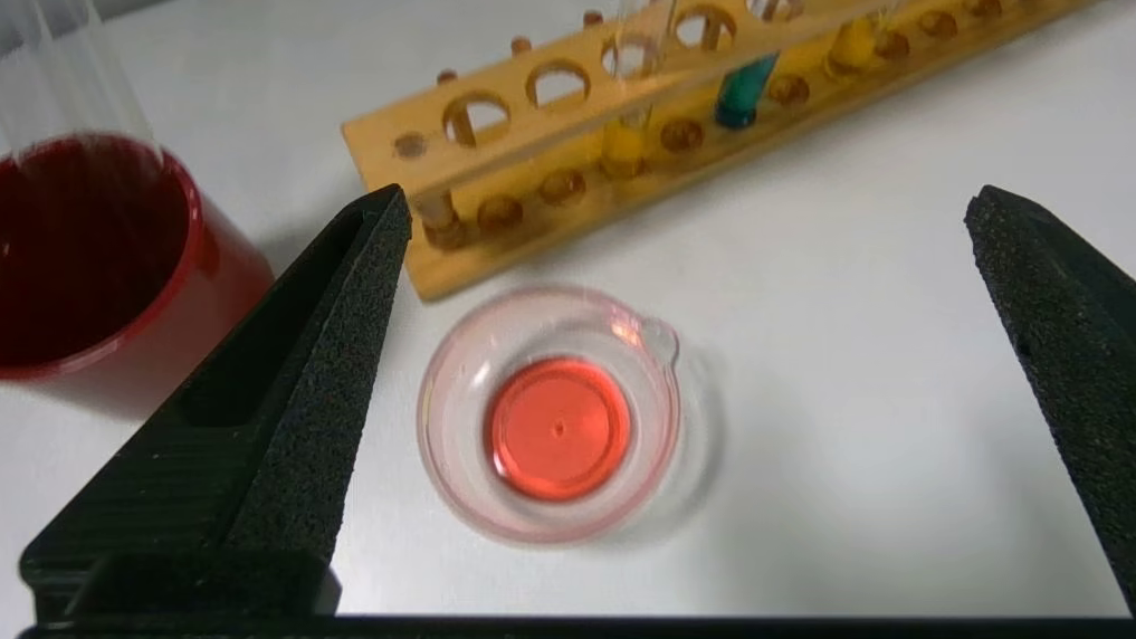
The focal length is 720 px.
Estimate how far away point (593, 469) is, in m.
0.277
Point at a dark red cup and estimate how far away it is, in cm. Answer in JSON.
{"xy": [57, 265], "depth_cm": 24.8}
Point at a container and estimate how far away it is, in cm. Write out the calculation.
Position in the image: (553, 416)
Edges: (418, 415), (680, 415)
Size in pixels = 680 - 418 = 262 px
Actual size ≈ 10.2 cm
Distance = focal length × actual size / size in pixels = 720 × 10.2 / 262 = 28.0 cm
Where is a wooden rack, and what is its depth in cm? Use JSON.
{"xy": [772, 47], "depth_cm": 26.9}
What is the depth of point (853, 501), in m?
0.274
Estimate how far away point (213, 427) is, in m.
0.075
